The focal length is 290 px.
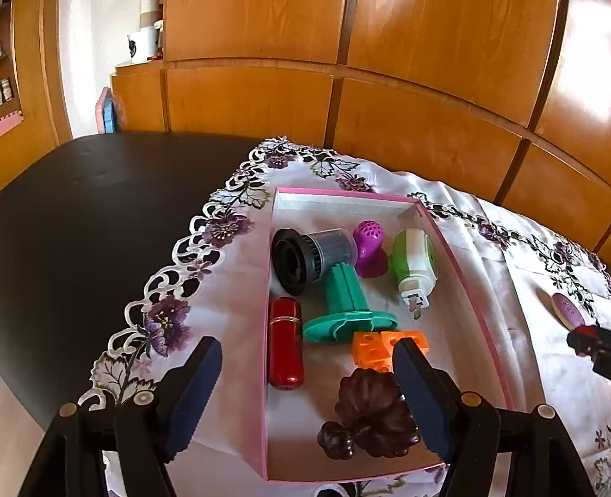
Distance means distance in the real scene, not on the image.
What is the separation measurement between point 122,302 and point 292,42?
1.609 feet

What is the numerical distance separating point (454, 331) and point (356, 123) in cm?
41.2

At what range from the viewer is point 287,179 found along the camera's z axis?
1.344 feet

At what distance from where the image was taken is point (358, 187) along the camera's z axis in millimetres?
415

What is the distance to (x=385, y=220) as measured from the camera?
1.153ft

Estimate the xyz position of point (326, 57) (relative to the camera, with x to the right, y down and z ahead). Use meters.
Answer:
(0.037, -0.344, 0.427)

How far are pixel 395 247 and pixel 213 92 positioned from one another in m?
0.50

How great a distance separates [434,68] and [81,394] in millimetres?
641

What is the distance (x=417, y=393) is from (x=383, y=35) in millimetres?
517

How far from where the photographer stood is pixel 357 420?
148 mm

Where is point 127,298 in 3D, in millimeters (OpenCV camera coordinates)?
(-175, 47, 237)

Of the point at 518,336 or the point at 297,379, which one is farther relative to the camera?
the point at 518,336

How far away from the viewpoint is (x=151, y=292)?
9.67 inches

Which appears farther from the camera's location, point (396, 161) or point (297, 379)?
point (396, 161)

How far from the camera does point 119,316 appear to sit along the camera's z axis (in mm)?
220

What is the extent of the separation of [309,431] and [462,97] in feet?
1.79

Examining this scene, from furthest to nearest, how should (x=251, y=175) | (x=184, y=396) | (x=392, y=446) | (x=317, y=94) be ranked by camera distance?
1. (x=317, y=94)
2. (x=251, y=175)
3. (x=392, y=446)
4. (x=184, y=396)

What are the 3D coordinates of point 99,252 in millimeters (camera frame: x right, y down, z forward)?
(-248, 1, 277)

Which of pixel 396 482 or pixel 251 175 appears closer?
pixel 396 482

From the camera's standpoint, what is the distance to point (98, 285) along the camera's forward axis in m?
0.24

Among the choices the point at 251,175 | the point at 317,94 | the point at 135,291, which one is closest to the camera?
the point at 135,291

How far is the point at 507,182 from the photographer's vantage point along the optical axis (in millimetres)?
476

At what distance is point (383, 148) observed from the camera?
51.8cm
